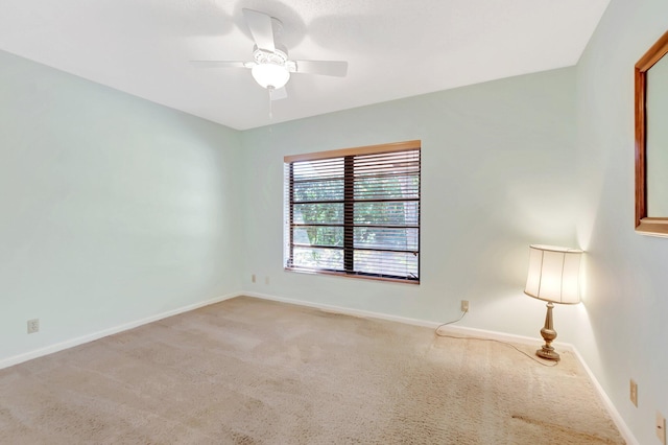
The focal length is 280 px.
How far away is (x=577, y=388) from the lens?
2006 millimetres

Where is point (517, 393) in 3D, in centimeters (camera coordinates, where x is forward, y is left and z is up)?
(196, -127, -118)

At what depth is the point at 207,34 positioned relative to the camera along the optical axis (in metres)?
2.09

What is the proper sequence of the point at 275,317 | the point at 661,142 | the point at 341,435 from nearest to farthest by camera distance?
the point at 661,142
the point at 341,435
the point at 275,317

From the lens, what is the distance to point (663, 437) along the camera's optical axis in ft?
3.97

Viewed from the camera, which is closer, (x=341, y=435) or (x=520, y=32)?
(x=341, y=435)

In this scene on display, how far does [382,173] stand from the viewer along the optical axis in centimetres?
345

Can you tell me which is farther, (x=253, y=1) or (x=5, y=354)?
(x=5, y=354)

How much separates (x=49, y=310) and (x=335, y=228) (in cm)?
297

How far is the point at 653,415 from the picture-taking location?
1.29 meters

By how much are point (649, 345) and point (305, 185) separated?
349 centimetres

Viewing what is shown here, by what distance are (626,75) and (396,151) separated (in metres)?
1.99

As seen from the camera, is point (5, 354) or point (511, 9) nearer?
point (511, 9)

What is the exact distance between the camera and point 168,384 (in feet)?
6.77

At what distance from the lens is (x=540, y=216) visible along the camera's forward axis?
263 centimetres

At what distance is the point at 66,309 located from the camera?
105 inches

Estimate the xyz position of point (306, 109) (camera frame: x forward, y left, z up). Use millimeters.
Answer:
(3553, 348, 1424)

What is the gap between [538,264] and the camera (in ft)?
7.73

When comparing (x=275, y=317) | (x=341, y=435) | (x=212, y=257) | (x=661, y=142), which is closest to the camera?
(x=661, y=142)

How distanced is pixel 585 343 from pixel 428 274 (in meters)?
1.35

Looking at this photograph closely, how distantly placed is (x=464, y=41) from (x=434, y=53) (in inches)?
9.5

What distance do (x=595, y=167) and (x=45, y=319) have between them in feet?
15.4

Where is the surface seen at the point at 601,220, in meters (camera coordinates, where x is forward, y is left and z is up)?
(1.94, -1.84, 0.01)
